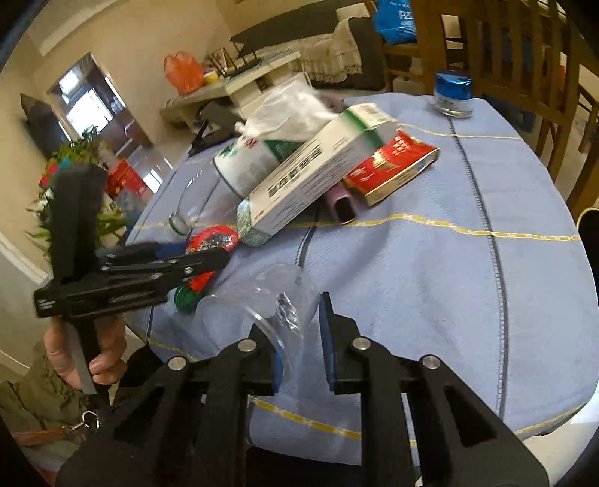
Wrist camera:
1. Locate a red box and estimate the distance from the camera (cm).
(393, 165), 19.1 cm
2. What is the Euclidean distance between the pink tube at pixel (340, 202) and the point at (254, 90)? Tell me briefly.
132.5 cm or so.
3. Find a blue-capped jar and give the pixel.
(453, 93)
